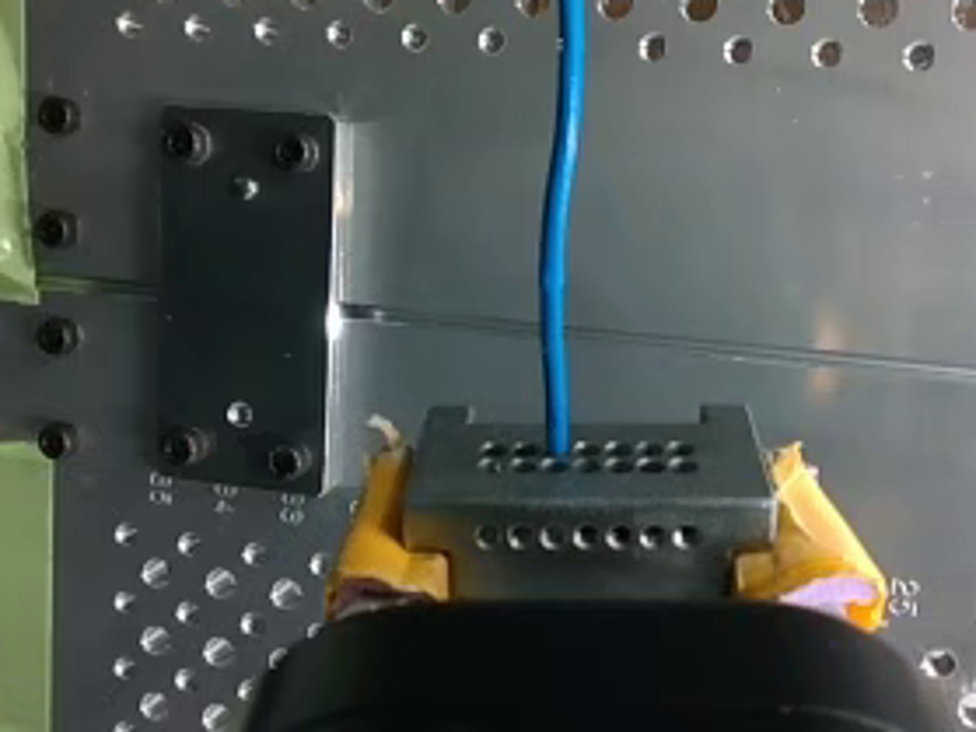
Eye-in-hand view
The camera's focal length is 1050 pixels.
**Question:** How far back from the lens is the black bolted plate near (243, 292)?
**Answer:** 27.7 centimetres

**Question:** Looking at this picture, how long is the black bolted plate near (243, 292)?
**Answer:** 9.8 centimetres

